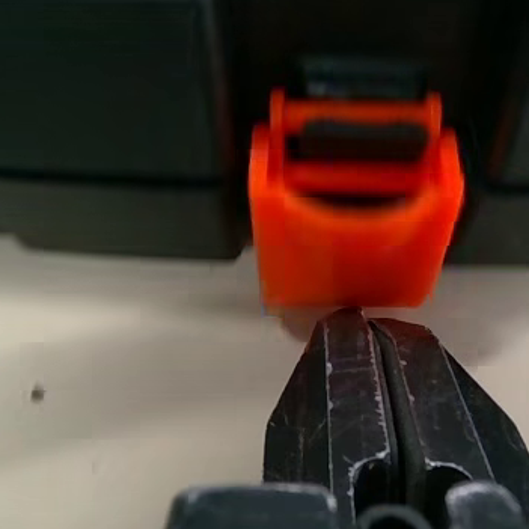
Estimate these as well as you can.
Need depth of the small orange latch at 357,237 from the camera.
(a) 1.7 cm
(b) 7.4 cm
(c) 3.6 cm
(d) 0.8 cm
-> b
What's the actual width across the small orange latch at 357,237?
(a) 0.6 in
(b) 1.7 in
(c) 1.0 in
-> c
